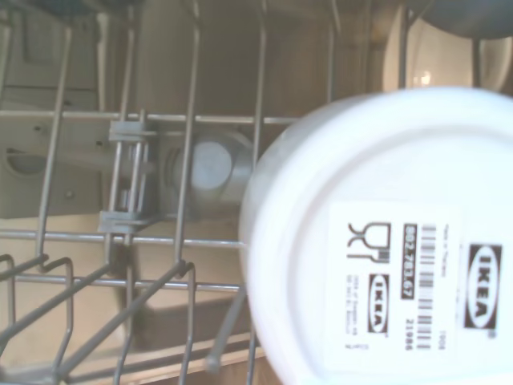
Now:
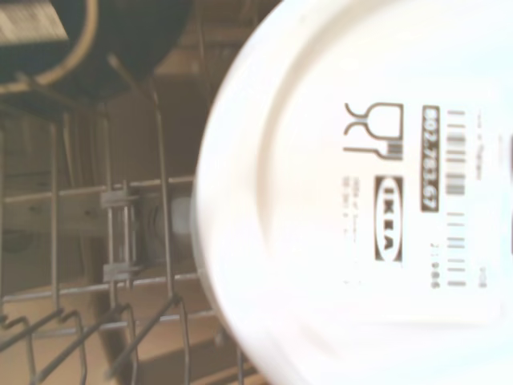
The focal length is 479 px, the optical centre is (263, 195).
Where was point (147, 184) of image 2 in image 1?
[168, 120]
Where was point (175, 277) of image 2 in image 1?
[185, 242]
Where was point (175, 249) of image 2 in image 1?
[192, 205]
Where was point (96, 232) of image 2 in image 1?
[106, 167]
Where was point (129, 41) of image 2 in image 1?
out of view
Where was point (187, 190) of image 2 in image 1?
[217, 135]
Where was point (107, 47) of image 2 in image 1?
out of view
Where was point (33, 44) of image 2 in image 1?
out of view
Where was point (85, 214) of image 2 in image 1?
[95, 144]
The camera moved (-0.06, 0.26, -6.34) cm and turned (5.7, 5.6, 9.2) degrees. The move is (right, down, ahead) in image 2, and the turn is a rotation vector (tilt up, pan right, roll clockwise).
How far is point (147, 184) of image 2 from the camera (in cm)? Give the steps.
Same point in image 1: (168, 120)
Lens distortion: small
Corrected for the turn = (168, 120) rotated by (-5.7, -5.6, -9.2) degrees = (112, 187)
Disparity in x = 112 − 147 = -35 px
Pixels from centre = 112 − 263 = -151 px
Depth = (focal length × move right − pixels from centre × move ahead) / disparity = (479 × (-0.06) − (-151) × (-6.34)) / (-35) = (-28.74 − 957.34) / (-35) = -986.08 / (-35) = 28.2 cm
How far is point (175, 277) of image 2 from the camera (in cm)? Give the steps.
Same point in image 1: (185, 242)
Lens distortion: small
Corrected for the turn = (185, 242) rotated by (-5.7, -5.6, -9.2) degrees = (147, 308)
Disparity in y = 308 − 277 = 31 px
Pixels from centre = 308 − 195 = 113 px
Depth = (focal length × move down − pixels from centre × move ahead) / disparity = (479 × 0.26 − 113 × (-6.34)) / 31 = (124.54 − (-716.42)) / 31 = 840.96 / 31 = 27.1 cm
